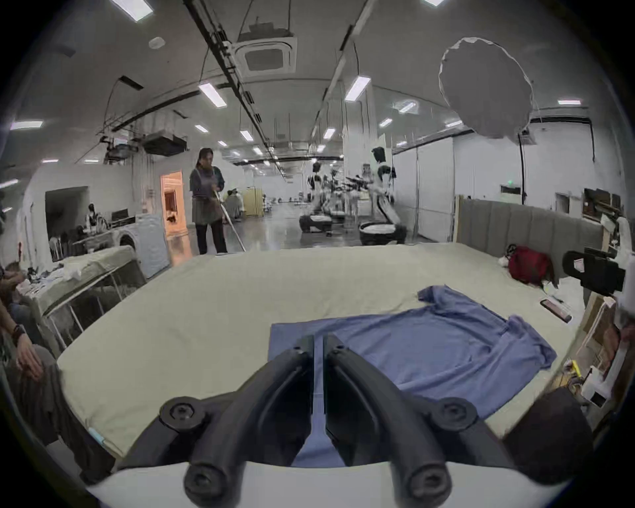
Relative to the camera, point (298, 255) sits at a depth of 1.03 meters.
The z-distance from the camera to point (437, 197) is 2.68 meters.
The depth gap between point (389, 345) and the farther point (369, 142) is 5.06 meters.
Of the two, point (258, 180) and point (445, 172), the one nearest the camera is point (445, 172).
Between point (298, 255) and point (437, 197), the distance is 2.86 meters.
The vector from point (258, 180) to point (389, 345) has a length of 8.04 meters.
